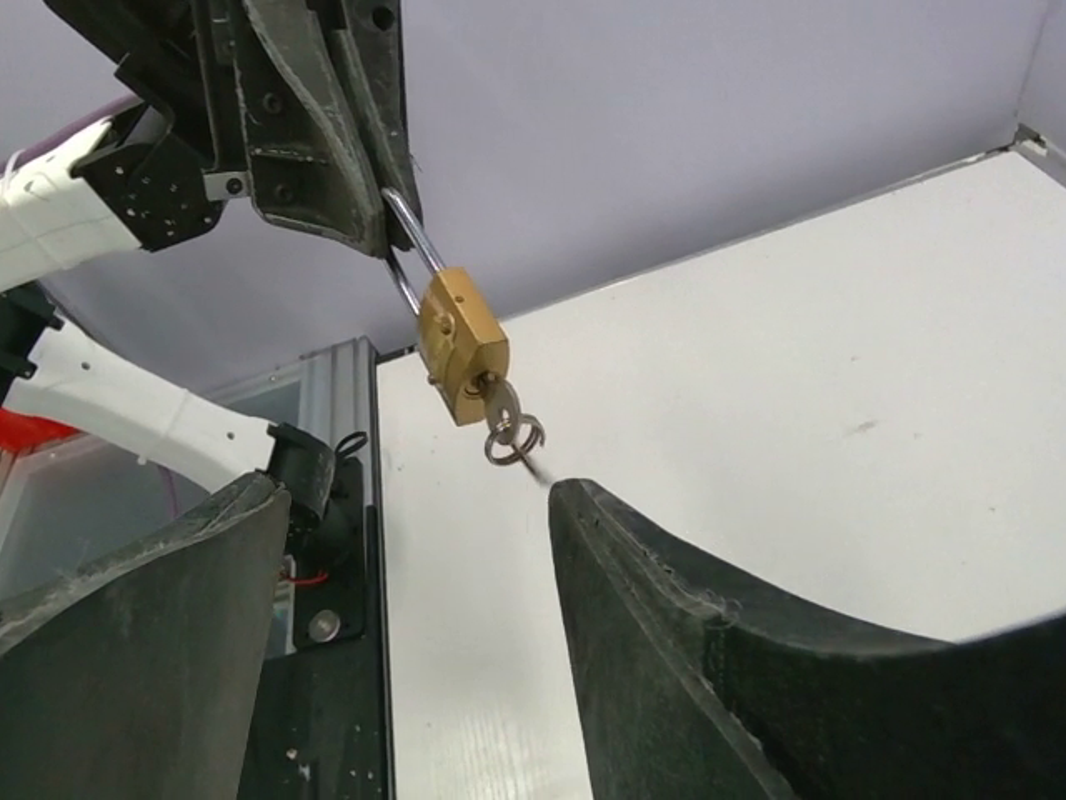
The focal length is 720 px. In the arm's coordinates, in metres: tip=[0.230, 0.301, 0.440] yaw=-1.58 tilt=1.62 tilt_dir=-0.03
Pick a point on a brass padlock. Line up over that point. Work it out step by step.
Brass padlock: pixel (465, 349)
Where the gripper would land: below the image
Gap right in the image ~ 0.014 m
Gap up in the image ~ 0.030 m
Image right, in the arm's axes = (cos(yaw), sin(yaw)) = (cos(-1.58), sin(-1.58)) = (-0.009, -1.000)
Image up, in the arm's axes = (-sin(yaw), cos(yaw)) = (1.000, -0.009)
Move = gap right * image right + gap up * image up = 0.014 * (-0.009, -1.000) + 0.030 * (1.000, -0.009) = (0.030, -0.014) m
Goal = tip + move = (0.230, 0.301) + (0.030, -0.014) = (0.260, 0.287) m
Length of the move = sqrt(0.030**2 + (-0.014)**2) = 0.033 m
Lined up already (within 0.02 m)? 0.033 >= 0.02, so no
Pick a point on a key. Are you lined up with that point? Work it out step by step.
Key: pixel (498, 405)
Where the gripper would land: below the image
Gap right in the image ~ 0.016 m
Gap up in the image ~ 0.028 m
Image right, in the arm's axes = (cos(yaw), sin(yaw)) = (cos(-1.58), sin(-1.58)) = (-0.009, -1.000)
Image up, in the arm's axes = (-sin(yaw), cos(yaw)) = (1.000, -0.009)
Move = gap right * image right + gap up * image up = 0.016 * (-0.009, -1.000) + 0.028 * (1.000, -0.009) = (0.028, -0.016) m
Goal = tip + move = (0.230, 0.301) + (0.028, -0.016) = (0.258, 0.285) m
Length of the move = sqrt(0.028**2 + (-0.016)**2) = 0.032 m
Lined up (within 0.02 m)? 0.032 >= 0.02, so no
